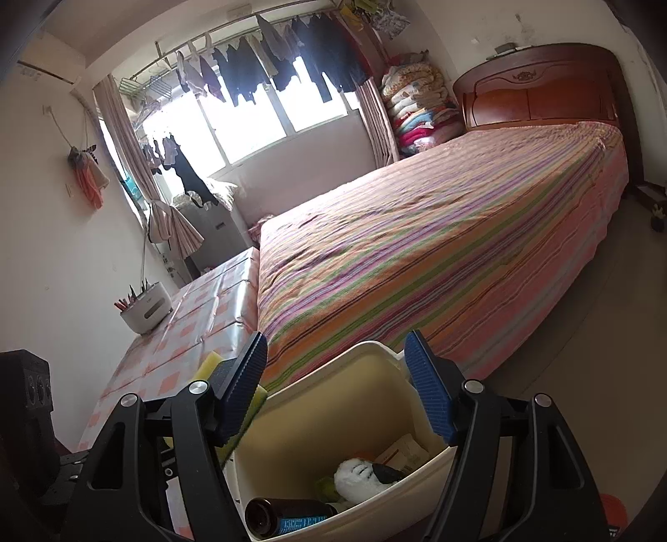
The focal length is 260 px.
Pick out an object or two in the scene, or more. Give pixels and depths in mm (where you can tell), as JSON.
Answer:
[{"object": "dark brown glass bottle", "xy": [288, 517]}, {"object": "white fluffy wad", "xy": [361, 475], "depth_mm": 178}]

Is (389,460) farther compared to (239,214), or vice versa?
(239,214)

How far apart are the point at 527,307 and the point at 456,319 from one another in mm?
247

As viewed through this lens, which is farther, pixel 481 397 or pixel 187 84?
pixel 187 84

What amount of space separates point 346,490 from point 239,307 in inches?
18.68

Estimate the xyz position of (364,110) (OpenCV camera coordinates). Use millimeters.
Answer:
(334, -1854, 2491)

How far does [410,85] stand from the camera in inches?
75.52

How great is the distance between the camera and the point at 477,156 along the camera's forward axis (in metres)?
0.930

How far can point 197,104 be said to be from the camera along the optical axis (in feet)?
6.879

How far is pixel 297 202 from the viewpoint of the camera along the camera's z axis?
9.072ft

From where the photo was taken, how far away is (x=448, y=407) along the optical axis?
2.72 inches

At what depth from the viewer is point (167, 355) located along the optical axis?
1.652ft

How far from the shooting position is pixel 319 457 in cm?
29.0

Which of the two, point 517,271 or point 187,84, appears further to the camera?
point 187,84

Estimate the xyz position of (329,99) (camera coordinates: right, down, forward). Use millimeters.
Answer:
(-58, -1783, 2210)

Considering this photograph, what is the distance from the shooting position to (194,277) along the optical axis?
2.079 meters

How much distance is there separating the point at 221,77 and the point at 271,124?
858 millimetres

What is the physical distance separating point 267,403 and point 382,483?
15.7cm
